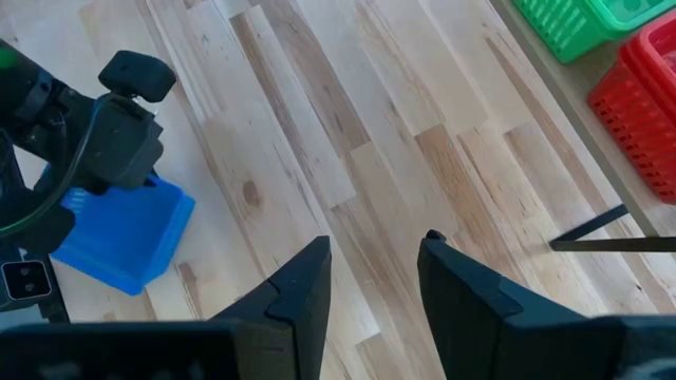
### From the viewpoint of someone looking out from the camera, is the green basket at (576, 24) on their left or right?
Right.

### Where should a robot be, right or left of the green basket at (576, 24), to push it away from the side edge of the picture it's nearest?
Right.

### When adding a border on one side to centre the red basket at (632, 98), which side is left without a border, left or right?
Left.

